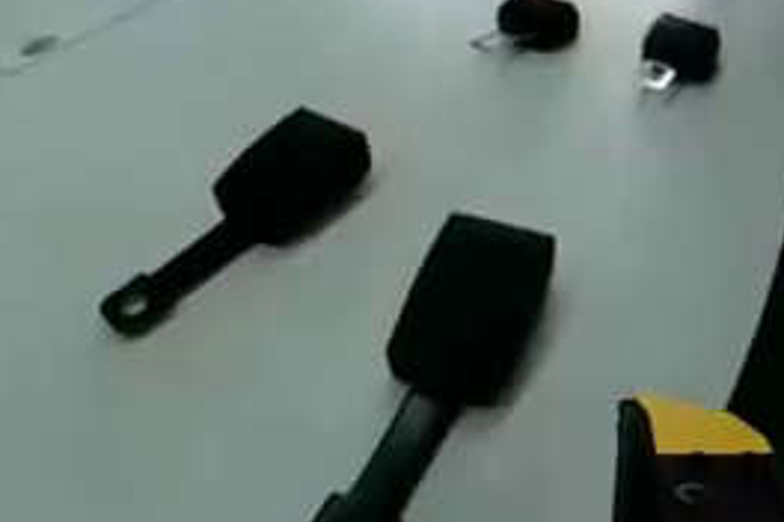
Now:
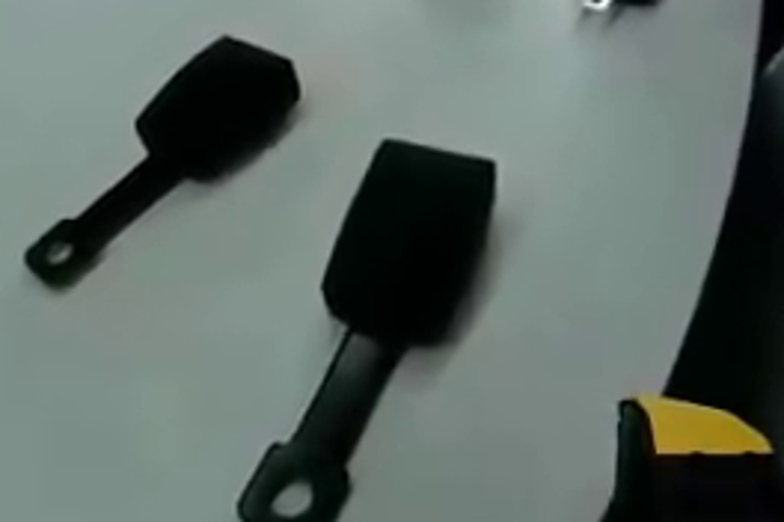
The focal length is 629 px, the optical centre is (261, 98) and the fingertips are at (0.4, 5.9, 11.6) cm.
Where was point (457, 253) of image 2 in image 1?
[515, 322]
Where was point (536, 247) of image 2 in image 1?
[588, 314]
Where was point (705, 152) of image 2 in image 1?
[753, 225]
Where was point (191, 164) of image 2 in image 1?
[265, 229]
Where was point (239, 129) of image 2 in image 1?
[312, 197]
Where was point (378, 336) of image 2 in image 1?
[437, 398]
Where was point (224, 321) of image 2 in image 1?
[290, 379]
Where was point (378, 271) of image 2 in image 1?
[440, 337]
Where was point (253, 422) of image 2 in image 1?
[314, 473]
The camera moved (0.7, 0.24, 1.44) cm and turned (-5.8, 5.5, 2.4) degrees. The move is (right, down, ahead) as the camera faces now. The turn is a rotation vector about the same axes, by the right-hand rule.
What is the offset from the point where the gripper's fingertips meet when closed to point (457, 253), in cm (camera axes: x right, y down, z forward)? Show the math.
Match in image 1: (515, 322)
Lens distortion: too large to triangulate
Estimated depth ≈ 20.8 cm
Right of the camera ≈ 6.8 cm
Down from the camera ≈ 5.4 cm
From the fingertips = (right, down, depth) - fingertips = (6.8, 5.4, 20.8) - (0.4, 5.9, 11.6) = (6.4, -0.5, 9.2) cm
If I closed now, would that point be between the fingertips? no
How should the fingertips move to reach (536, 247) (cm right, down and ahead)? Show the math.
Match in image 1: (588, 314)
Lens distortion: too large to triangulate
Estimated depth ≈ 22.9 cm
Right of the camera ≈ 10.9 cm
Down from the camera ≈ 6.0 cm
From the fingertips = (right, down, depth) - fingertips = (10.9, 6.0, 22.9) - (0.4, 5.9, 11.6) = (10.5, 0.1, 11.3) cm
If I closed now, would that point be between the fingertips? no
